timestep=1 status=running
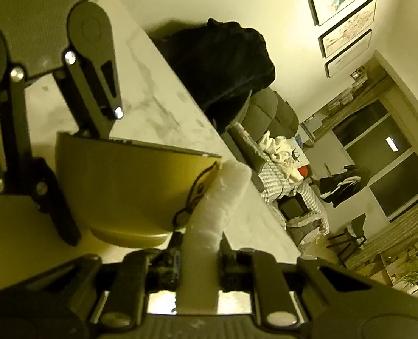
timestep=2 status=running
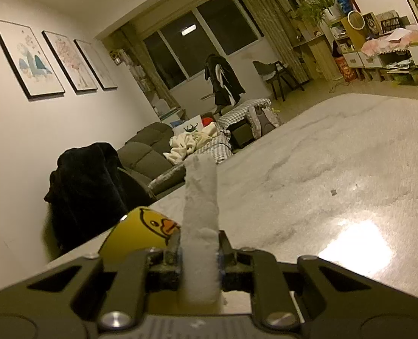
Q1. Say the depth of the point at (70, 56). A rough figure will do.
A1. 2.1 m

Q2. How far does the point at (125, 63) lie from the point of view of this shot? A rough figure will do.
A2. 3.6 m

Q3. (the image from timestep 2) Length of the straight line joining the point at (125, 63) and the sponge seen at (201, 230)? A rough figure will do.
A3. 4.0 m

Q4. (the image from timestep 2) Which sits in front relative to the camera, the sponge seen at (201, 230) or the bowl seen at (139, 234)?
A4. the sponge

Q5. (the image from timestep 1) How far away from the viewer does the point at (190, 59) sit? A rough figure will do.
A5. 1.0 m

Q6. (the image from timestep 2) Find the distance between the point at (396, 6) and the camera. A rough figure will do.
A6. 1.8 m

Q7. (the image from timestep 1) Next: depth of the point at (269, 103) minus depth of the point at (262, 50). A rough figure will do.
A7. 1.2 m

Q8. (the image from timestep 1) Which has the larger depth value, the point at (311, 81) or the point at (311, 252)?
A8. the point at (311, 252)

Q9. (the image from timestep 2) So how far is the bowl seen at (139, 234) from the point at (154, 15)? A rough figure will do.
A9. 4.7 m

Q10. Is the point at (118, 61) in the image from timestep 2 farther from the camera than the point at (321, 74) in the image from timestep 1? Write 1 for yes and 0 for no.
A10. 1

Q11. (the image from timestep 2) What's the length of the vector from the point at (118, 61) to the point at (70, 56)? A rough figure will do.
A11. 1.4 m

